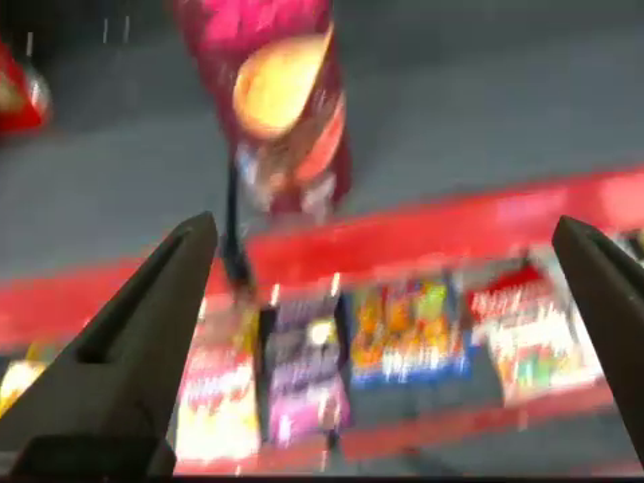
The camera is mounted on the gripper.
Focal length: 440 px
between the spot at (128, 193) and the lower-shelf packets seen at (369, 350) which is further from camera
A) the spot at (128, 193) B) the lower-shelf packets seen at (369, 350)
B
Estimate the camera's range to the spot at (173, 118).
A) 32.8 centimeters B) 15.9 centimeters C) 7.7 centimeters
A
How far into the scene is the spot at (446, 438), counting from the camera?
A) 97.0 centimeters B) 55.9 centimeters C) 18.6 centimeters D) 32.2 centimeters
B
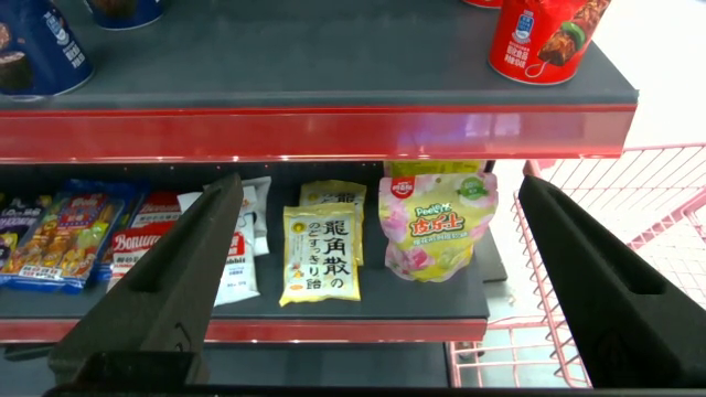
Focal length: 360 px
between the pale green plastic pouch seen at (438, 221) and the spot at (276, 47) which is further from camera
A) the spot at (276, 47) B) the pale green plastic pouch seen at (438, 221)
B
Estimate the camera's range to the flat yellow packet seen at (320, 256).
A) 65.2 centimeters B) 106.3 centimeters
A
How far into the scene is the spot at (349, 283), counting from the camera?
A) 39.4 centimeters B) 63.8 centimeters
B
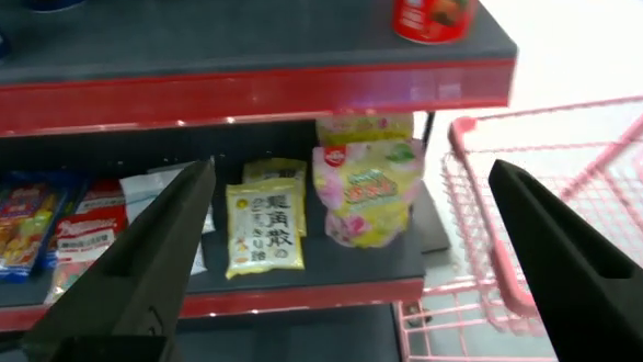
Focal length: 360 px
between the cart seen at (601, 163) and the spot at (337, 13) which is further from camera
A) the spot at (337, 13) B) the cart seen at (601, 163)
B
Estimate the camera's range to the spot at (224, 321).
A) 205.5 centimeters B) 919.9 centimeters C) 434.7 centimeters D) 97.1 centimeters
D
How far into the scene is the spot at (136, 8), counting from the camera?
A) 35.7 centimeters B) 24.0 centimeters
A
